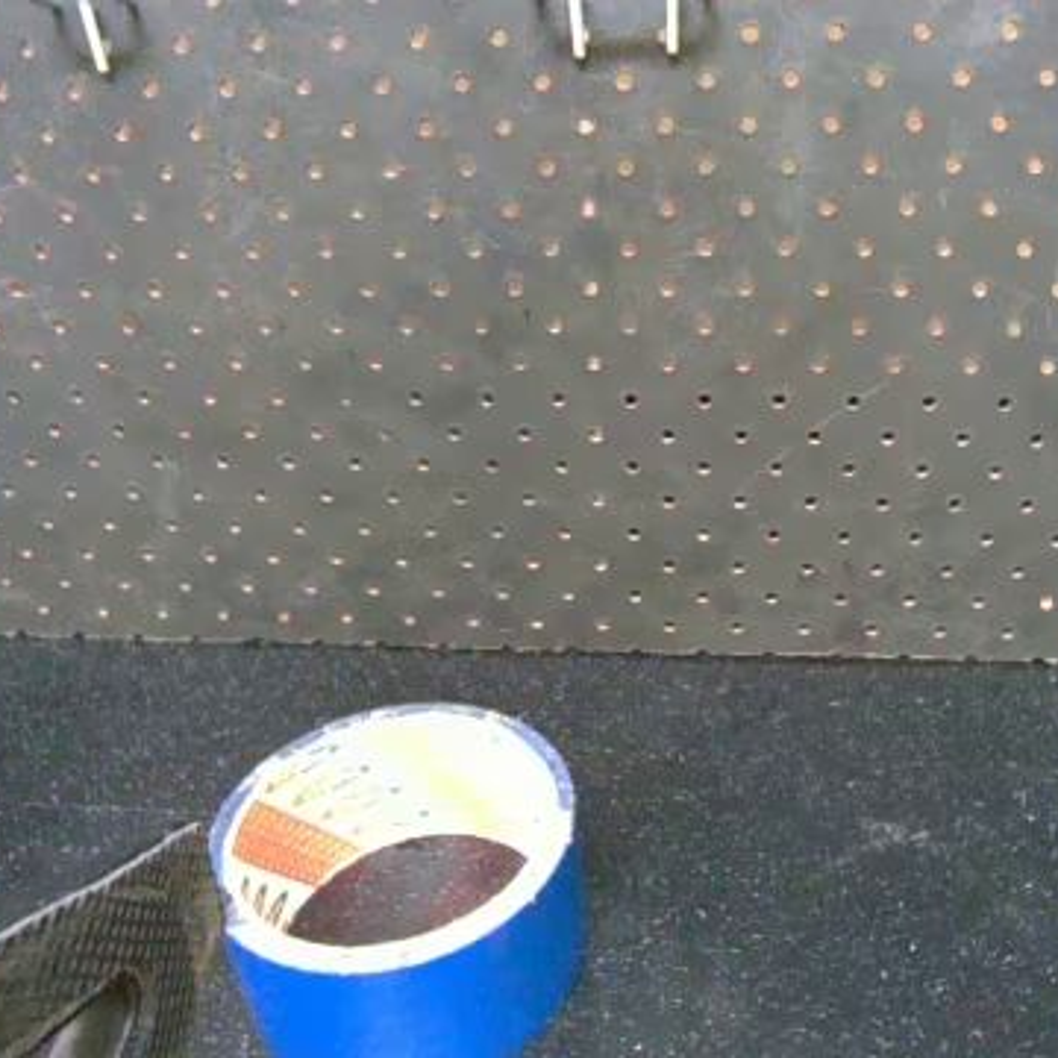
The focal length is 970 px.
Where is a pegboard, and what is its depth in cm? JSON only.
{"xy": [980, 327], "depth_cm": 32.1}
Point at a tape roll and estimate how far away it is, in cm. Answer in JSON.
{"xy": [392, 850], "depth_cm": 29.8}
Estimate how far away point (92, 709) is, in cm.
36.3
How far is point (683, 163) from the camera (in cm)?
30.6
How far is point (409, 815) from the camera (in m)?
0.298
